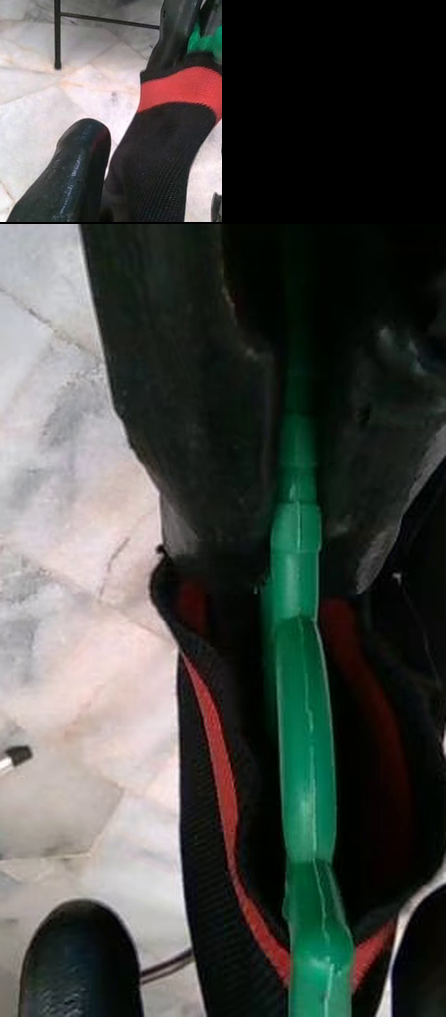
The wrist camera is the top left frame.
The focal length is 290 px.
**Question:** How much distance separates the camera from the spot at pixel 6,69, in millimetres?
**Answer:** 1055 millimeters

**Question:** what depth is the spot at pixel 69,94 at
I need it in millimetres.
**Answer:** 990 millimeters

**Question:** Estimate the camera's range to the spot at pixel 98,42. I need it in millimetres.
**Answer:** 1119 millimeters

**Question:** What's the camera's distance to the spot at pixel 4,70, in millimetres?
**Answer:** 1053 millimeters

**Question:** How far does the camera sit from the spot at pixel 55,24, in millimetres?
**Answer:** 985 millimeters

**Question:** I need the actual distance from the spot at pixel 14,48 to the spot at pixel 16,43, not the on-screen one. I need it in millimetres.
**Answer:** 21 millimeters

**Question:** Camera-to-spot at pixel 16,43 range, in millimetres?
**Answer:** 1120 millimeters

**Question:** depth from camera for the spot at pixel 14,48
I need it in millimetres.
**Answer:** 1109 millimeters

